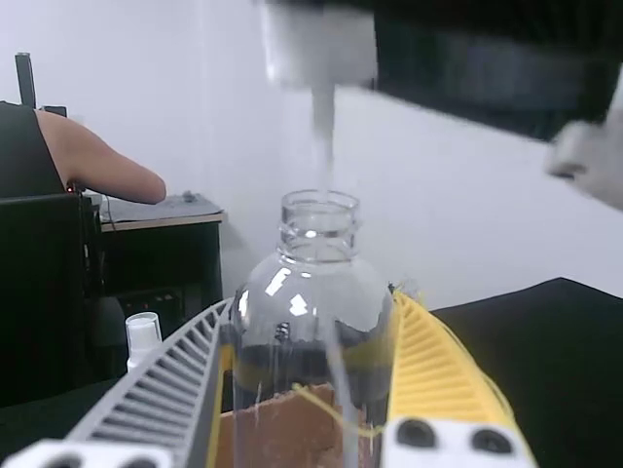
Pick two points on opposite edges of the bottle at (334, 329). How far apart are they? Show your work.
True size ≈ 4.3 cm
Opposite edges: (233, 329), (393, 329)
Apparent size = 393 − 233 = 160 px
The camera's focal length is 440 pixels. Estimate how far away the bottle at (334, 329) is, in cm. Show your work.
Distance = focal length × true size ÷ apparent size = 440 × 4.3 ÷ 160 = 11.8 cm
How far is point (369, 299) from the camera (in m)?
0.119
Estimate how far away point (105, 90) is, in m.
1.821
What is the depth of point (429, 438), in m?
0.074
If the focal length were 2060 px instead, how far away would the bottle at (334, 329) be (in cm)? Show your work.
Distance = focal length × true size ÷ apparent size = 2060 × 4.3 ÷ 160 = 55.4 cm
